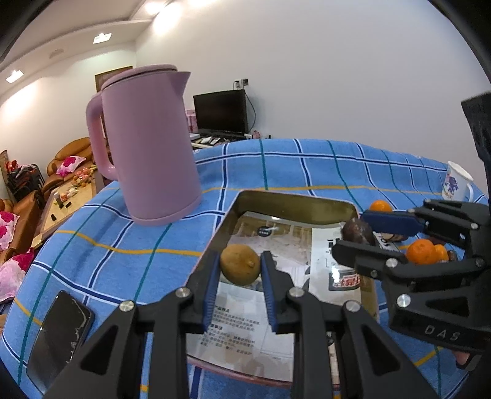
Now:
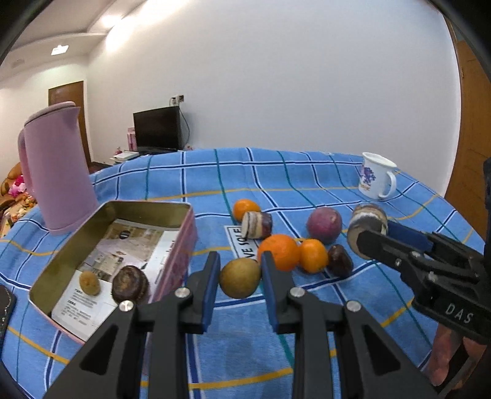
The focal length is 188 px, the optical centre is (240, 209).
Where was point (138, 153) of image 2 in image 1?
[200, 136]
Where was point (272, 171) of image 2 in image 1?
[380, 170]
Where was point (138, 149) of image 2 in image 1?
[199, 131]
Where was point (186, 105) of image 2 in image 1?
[251, 89]
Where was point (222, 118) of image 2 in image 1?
[290, 105]
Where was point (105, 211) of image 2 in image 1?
[238, 202]
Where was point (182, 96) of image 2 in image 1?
[246, 79]
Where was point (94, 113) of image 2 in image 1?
hidden
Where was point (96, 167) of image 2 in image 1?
hidden
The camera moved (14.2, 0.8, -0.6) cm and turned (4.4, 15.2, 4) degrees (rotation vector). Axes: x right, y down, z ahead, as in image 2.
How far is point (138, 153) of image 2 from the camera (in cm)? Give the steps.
In image 1: (200, 136)
Lens distortion: too large to triangulate
Depth by eye ≈ 190.4 cm
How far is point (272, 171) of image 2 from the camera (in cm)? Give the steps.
In image 1: (380, 170)
Lens distortion: too large to triangulate
Depth by eye ≈ 41.6 cm
